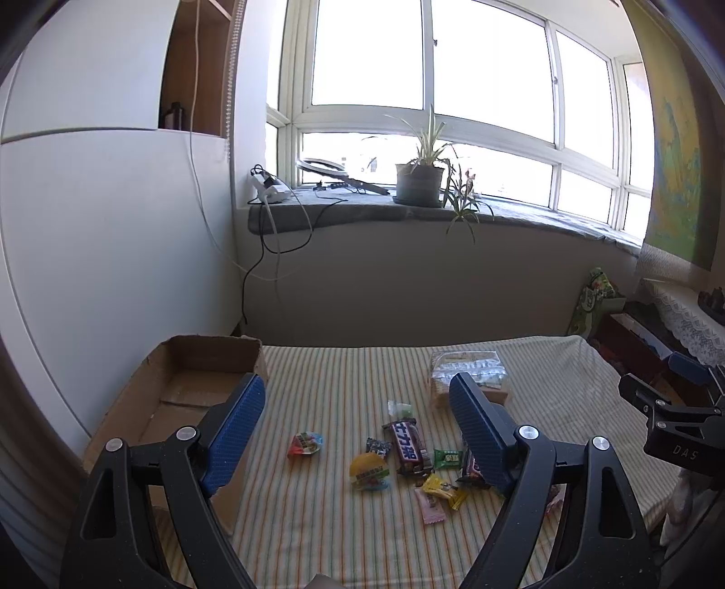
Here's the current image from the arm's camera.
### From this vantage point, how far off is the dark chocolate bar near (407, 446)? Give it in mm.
269mm

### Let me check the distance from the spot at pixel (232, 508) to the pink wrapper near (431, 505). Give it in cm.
18.8cm

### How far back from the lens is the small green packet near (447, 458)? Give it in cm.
26.6cm

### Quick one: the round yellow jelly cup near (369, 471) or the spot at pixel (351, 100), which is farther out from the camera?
the spot at pixel (351, 100)

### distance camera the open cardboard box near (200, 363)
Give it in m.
0.375m

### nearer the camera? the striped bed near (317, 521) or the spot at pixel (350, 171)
the striped bed near (317, 521)

